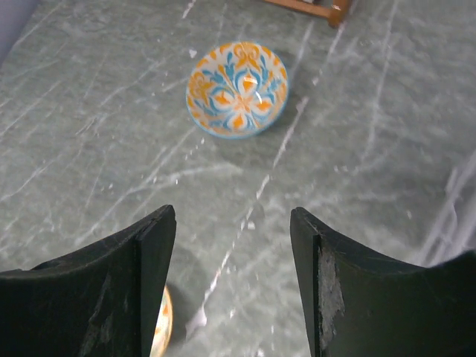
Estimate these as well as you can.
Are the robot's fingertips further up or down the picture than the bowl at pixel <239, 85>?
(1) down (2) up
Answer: (1)
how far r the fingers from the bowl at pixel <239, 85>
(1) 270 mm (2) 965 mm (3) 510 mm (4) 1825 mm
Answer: (1)
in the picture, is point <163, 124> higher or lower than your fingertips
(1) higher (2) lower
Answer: (1)
